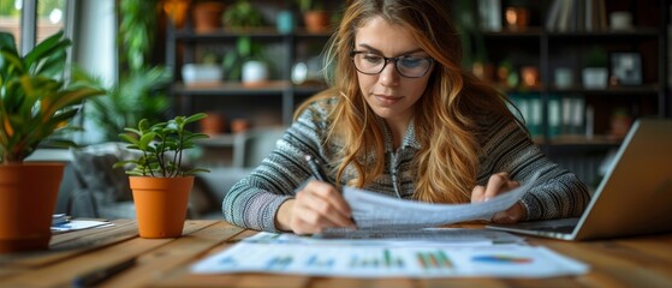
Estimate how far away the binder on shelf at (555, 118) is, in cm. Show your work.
Endpoints: (554, 96), (554, 135)
True size ~ 28.1 cm
Size in the image = 135 - 96 = 39 px
Focal length ~ 690 px
Distance from the camera = focal length * true size / size in the image = 690 * 28.1 / 39 = 497.2 cm
